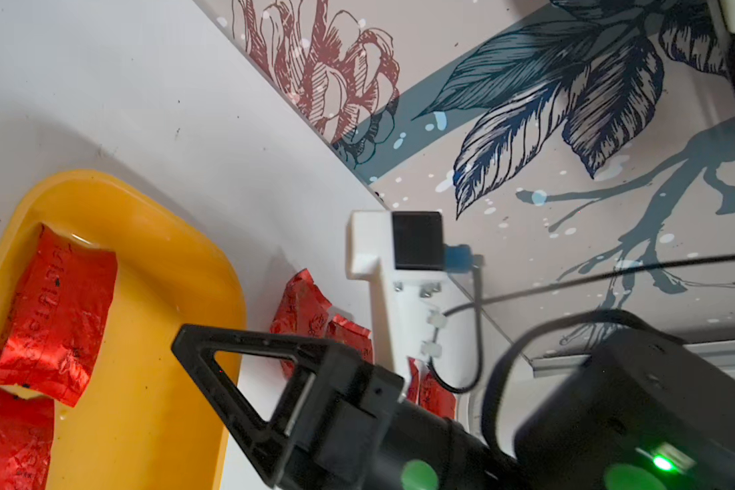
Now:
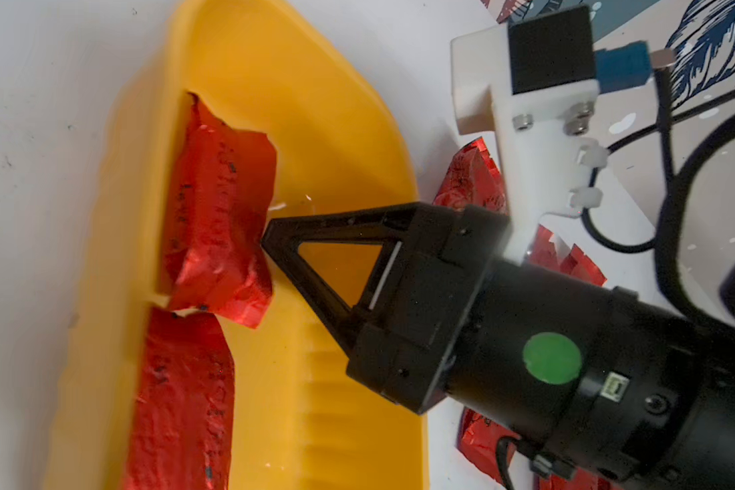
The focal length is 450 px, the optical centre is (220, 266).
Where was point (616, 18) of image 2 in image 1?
[417, 145]
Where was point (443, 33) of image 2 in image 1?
[281, 169]
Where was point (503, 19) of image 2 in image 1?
[337, 144]
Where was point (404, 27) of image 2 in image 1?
[246, 173]
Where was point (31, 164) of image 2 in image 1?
out of view
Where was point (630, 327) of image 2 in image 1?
moved
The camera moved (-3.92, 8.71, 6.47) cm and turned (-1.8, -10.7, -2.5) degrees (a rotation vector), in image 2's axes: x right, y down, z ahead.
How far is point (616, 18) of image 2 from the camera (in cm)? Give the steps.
Same point in image 1: (417, 145)
Lens distortion: small, but non-square pixels can throw off triangulation
Depth by eye: about 46.7 cm
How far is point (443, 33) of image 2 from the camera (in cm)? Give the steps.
Same point in image 1: (281, 169)
Lens distortion: small, but non-square pixels can throw off triangulation
Depth by eye: about 40.3 cm
